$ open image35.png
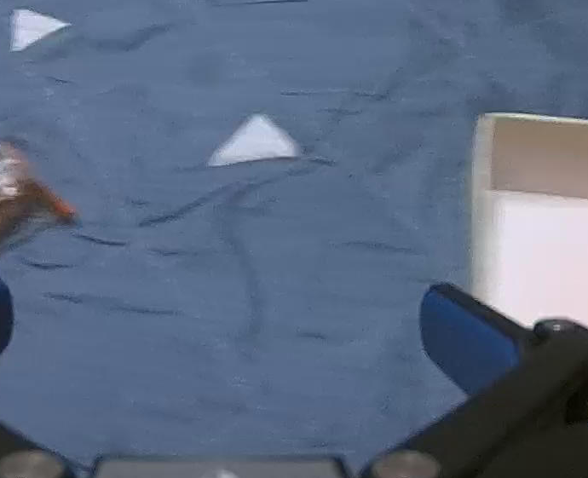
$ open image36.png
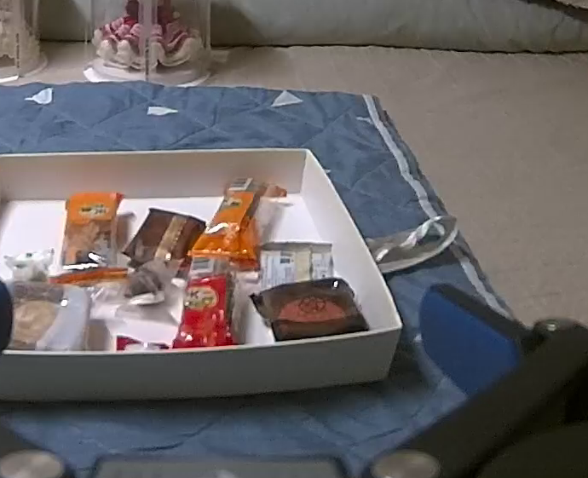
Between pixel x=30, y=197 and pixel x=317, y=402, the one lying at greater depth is pixel x=30, y=197.
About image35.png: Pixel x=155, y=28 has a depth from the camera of 14.6 inches.
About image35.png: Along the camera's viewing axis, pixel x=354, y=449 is 9.7 inches out.
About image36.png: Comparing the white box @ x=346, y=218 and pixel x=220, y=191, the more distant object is pixel x=220, y=191.
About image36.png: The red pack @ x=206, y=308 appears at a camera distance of 19.7 inches.
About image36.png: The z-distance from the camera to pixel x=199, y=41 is 37.8 inches.
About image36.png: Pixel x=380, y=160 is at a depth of 29.8 inches.
